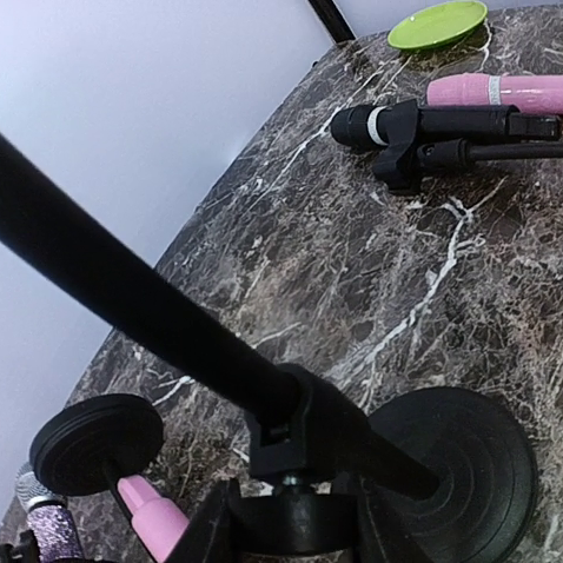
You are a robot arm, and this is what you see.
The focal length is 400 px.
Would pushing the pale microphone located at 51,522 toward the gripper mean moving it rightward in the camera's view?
yes
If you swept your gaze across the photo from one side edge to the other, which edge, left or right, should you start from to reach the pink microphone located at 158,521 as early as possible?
left
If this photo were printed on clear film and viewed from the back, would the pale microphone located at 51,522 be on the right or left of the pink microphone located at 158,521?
right
